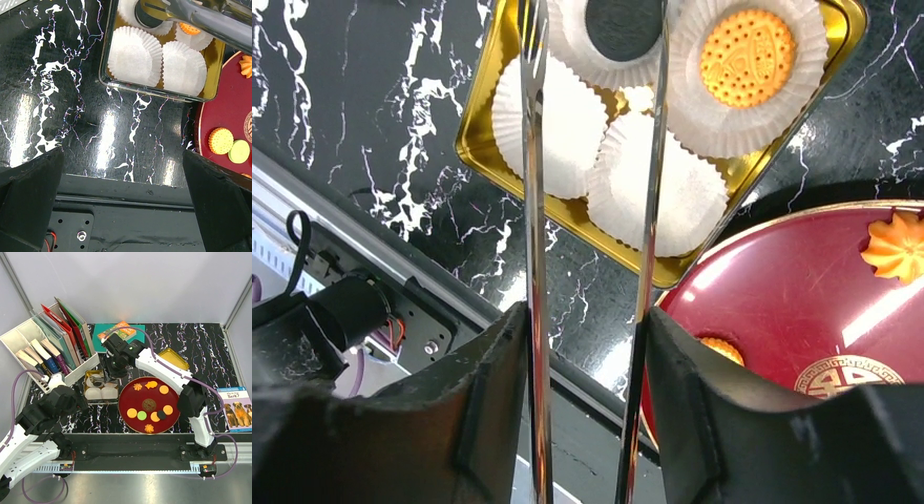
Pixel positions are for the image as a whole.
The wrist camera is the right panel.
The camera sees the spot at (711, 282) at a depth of 292mm.
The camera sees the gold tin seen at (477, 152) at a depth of 276mm.
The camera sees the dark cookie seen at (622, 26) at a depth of 237mm.
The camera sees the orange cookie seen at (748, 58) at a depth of 217mm.
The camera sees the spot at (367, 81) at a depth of 335mm.
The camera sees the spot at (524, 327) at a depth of 122mm.
